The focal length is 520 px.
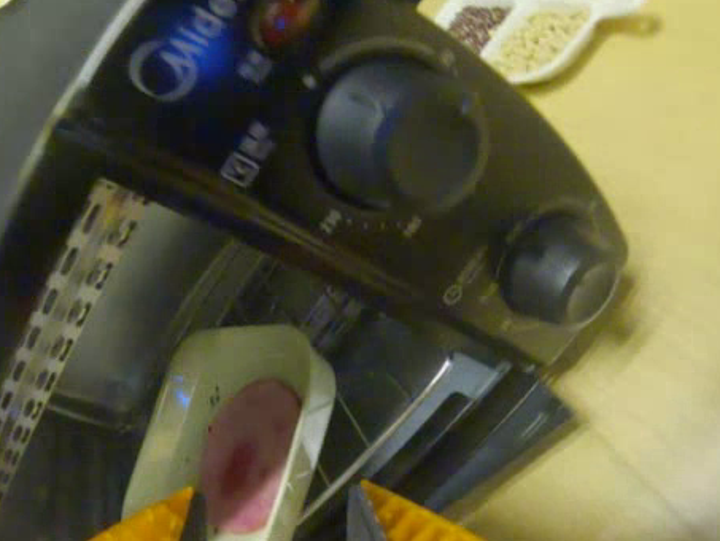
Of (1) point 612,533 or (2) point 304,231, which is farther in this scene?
(1) point 612,533

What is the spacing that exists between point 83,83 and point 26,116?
1.515ft

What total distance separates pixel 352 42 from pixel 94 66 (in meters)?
0.050

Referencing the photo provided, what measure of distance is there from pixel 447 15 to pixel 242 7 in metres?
0.341

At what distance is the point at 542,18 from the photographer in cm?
27.1

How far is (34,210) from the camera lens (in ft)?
0.282

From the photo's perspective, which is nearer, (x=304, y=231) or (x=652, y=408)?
(x=304, y=231)

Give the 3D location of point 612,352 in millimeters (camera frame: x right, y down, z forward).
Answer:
(107, 36, 190)

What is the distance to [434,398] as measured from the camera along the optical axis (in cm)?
17.6

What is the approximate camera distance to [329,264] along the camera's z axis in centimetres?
11.3

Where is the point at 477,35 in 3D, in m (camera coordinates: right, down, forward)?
(0.090, -0.184, 0.315)

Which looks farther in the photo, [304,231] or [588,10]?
[588,10]

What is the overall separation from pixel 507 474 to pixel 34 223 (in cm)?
21.2

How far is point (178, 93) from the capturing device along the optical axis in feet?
0.273

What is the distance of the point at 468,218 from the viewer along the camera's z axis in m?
0.123

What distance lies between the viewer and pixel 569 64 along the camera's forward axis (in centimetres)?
25.5

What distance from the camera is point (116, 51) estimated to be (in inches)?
2.97

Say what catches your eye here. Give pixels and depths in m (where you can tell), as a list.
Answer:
- black electric oven [259, 124]: 0.092 m
- white plate [290, 369]
